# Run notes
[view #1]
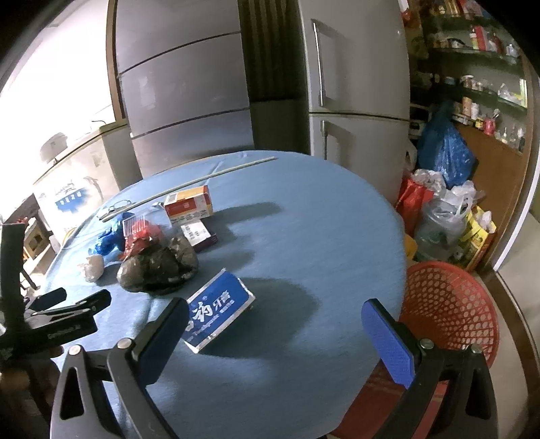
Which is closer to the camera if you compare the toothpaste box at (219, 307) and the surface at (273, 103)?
The toothpaste box at (219, 307).
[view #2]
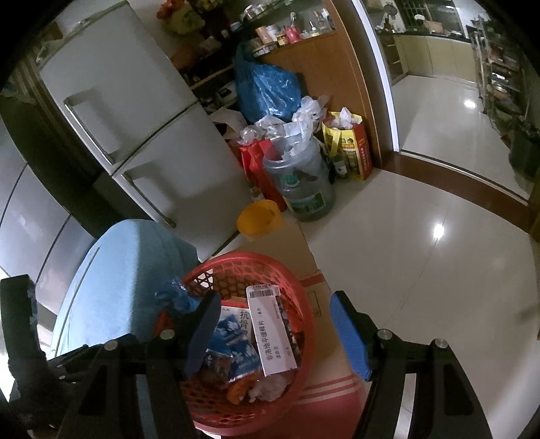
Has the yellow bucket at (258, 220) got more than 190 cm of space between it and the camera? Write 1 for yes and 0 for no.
0
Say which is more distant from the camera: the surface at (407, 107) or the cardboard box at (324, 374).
The surface at (407, 107).
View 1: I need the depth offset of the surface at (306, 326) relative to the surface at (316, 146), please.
-62.5 cm.
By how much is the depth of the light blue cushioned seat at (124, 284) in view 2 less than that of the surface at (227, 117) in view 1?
42.0 cm.
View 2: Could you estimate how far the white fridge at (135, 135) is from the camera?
64.2 cm.
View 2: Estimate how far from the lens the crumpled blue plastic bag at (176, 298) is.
28.0 cm.
